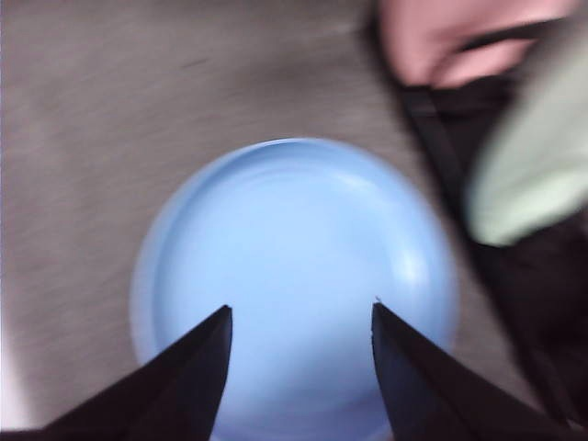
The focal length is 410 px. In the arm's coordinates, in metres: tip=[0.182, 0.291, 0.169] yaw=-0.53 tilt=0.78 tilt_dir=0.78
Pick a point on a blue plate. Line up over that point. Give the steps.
Blue plate: at (297, 233)
Spot straight below the gripper: (239, 350)
Error right in the picture ≈ 0.033 m
Error up in the picture ≈ 0.078 m
Picture right, in the arm's axes = (cos(yaw), sin(yaw)) = (cos(-0.53), sin(-0.53)) = (0.863, -0.506)
Picture up, in the arm's axes = (-sin(yaw), cos(yaw)) = (0.506, 0.863)
Move = error right · picture right + error up · picture up = 0.033 · (0.863, -0.506) + 0.078 · (0.506, 0.863) = (0.068, 0.051) m
New position = tip + move = (0.182, 0.291) + (0.068, 0.051) = (0.250, 0.342) m
Length of the move = √(0.068² + 0.051²) = 0.085 m
Lined up before moving (within 0.02 m)? 0.085 ≥ 0.02, so no
